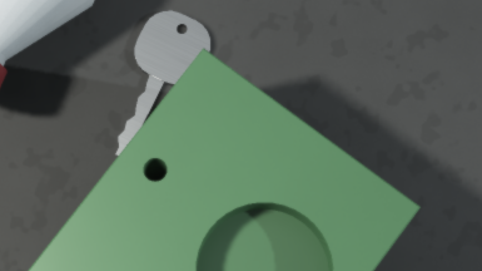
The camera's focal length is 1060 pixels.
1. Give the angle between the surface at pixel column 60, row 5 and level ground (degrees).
77
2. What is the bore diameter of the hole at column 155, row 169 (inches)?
0.3
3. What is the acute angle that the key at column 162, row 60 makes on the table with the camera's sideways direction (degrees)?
64
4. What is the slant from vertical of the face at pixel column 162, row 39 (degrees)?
90
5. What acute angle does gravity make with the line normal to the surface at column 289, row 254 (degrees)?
0
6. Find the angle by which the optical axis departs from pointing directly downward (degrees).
13
